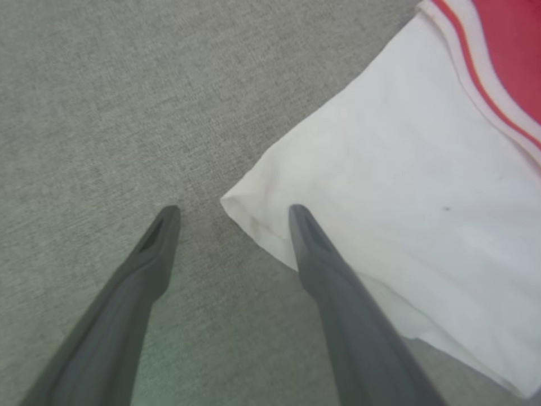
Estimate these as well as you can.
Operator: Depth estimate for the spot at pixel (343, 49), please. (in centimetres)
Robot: 13.2 cm
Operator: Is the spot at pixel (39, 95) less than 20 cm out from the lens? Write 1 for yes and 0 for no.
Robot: 1
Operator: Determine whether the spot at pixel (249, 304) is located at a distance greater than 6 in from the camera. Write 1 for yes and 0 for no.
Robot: 0
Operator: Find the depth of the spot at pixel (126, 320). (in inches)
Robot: 2.4 in
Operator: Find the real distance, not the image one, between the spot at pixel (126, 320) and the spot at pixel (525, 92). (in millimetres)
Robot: 182 mm
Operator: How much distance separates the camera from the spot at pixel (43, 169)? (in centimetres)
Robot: 11.1 cm
